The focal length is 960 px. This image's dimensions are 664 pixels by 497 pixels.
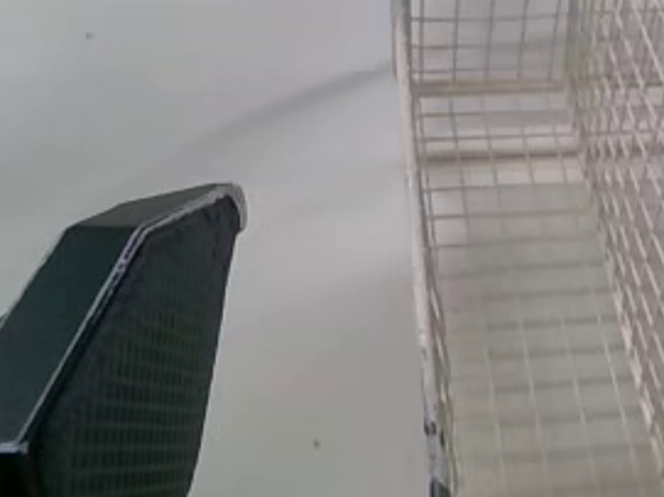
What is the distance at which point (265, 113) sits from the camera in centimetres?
38.3

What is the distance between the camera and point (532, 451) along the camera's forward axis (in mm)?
268

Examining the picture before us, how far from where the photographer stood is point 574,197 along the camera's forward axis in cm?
33.0

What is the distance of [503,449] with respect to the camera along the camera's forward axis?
271 millimetres

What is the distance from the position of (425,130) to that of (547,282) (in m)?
0.085

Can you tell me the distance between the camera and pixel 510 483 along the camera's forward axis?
10.39 inches

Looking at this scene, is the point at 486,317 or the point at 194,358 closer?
the point at 194,358

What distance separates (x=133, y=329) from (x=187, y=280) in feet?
0.044

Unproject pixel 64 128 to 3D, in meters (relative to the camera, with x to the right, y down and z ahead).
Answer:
(-0.103, -0.048, 0.393)

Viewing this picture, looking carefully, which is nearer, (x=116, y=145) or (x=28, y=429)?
(x=28, y=429)

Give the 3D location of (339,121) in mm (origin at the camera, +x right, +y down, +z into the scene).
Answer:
(3, -50, 374)

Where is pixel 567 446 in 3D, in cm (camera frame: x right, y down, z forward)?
(6.7, 5.6, 26.8)

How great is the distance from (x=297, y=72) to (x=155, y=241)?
322 mm

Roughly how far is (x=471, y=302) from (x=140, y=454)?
0.236 meters

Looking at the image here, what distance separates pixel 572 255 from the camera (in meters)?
0.313

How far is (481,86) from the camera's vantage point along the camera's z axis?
0.368 m

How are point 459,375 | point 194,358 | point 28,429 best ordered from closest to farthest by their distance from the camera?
1. point 28,429
2. point 194,358
3. point 459,375

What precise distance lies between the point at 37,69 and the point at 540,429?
0.874 feet

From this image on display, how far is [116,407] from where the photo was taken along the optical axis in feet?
0.241

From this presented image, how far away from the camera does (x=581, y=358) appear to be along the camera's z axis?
0.285 metres

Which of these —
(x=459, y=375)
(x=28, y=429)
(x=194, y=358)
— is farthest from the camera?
(x=459, y=375)

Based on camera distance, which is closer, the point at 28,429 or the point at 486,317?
the point at 28,429
